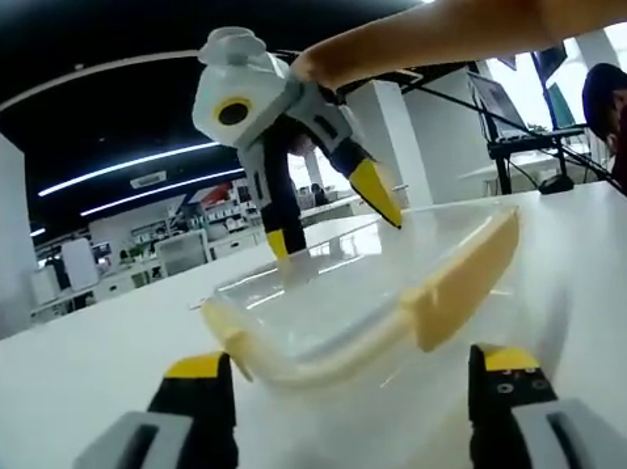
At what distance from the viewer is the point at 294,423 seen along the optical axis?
0.443 feet

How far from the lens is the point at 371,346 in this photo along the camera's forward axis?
0.074 metres

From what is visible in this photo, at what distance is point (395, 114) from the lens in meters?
4.230

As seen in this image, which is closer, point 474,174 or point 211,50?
point 211,50

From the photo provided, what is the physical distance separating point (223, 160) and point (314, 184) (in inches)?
80.11

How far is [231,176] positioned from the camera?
18.844 ft

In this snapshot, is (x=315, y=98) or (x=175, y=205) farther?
(x=175, y=205)

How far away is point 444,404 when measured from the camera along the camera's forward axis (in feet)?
0.372

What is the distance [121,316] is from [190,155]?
17.984 ft

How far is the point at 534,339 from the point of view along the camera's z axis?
122 millimetres

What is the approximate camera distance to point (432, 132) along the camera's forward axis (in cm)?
467.4

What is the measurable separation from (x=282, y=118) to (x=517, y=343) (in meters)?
0.250

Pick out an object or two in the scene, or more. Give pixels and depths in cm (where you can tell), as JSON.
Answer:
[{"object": "black stand", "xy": [524, 140], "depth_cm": 57.5}, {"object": "broad white table", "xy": [51, 383]}]

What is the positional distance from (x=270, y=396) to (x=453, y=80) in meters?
5.592

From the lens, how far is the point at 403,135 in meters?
4.274

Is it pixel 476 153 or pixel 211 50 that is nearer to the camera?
pixel 211 50

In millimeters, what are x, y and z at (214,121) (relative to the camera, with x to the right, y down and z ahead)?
(-80, -87, 195)

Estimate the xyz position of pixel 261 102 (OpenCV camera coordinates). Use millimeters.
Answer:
(-43, -103, 198)
